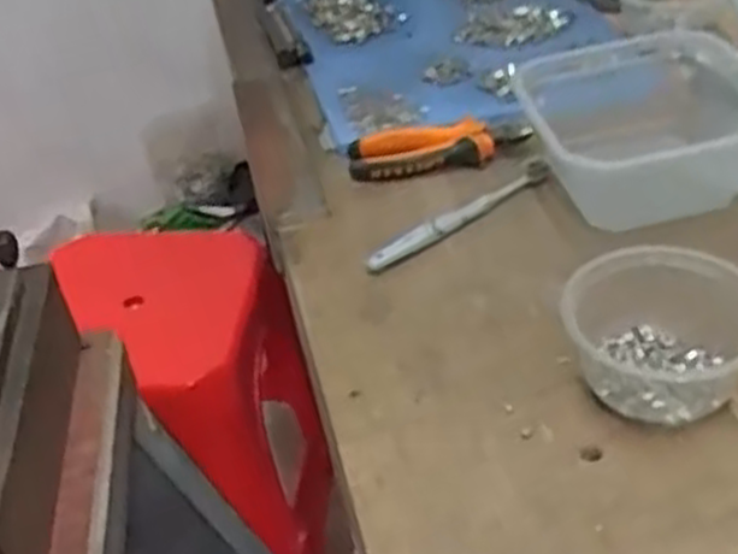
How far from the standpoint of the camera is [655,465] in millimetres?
536

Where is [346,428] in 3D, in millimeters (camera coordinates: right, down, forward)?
(-14, 90, 579)

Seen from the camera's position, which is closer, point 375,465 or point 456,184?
point 375,465

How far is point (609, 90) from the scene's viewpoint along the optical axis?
778mm

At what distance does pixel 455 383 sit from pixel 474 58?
43.5cm

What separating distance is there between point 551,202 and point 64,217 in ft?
3.76

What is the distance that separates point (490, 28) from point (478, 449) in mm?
524

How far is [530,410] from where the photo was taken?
0.58m

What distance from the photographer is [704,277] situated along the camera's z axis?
22.84 inches

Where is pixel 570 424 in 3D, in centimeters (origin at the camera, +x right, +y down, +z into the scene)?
(11.8, 8.7, 56.6)

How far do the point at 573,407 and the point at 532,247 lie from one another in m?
0.16

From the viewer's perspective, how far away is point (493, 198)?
29.22 inches

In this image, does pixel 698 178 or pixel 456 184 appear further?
pixel 456 184

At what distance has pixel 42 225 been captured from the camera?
66.51 inches

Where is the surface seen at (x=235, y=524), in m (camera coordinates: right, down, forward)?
(-0.121, 0.224, 0.878)

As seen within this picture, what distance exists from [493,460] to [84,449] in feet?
0.88

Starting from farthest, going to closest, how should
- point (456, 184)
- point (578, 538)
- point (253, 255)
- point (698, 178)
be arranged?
point (253, 255) > point (456, 184) > point (698, 178) > point (578, 538)

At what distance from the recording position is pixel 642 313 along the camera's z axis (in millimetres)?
596

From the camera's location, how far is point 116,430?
2.131 feet

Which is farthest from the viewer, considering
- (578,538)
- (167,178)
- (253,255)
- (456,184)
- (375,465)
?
(167,178)

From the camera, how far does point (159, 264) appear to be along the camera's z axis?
1138 mm

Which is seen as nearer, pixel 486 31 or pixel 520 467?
pixel 520 467

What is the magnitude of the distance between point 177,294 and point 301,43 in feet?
1.10
